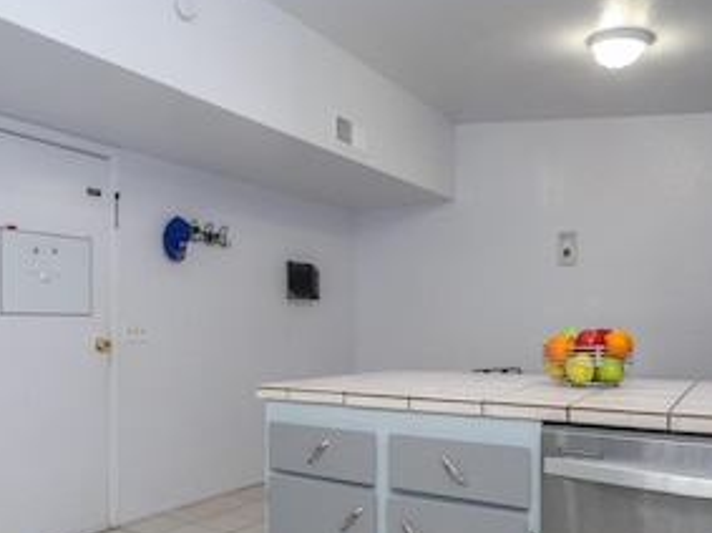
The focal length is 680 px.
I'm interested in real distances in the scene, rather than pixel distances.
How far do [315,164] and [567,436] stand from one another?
106 inches

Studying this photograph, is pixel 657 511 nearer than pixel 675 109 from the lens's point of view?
Yes

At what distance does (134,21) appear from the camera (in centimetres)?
251

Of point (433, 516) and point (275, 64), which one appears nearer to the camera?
point (433, 516)

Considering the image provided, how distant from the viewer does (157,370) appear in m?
3.81

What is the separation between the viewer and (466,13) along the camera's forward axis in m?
3.29

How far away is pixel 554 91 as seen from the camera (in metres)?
4.37

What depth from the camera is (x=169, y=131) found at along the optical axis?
3.27m

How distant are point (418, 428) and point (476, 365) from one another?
3.50 metres

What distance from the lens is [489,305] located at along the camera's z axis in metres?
5.11

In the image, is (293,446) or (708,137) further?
(708,137)

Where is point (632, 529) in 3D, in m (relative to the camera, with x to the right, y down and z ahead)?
(0.58, 0.56, 1.44)

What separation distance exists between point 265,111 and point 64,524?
88.3 inches

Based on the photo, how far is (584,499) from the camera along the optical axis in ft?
4.90

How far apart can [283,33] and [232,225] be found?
150 cm

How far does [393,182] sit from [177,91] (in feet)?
6.61

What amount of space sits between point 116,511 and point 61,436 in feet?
1.87

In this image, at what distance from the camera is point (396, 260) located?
551 cm

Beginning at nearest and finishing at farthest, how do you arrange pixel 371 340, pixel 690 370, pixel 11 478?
pixel 11 478, pixel 690 370, pixel 371 340

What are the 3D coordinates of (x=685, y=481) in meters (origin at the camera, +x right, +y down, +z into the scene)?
(0.65, 0.44, 1.38)

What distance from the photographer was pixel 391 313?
18.0 ft

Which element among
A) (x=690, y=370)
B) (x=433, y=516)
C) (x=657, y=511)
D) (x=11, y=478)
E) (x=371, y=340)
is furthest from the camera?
(x=371, y=340)

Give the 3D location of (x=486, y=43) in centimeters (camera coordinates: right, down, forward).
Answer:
(64, -110, 365)
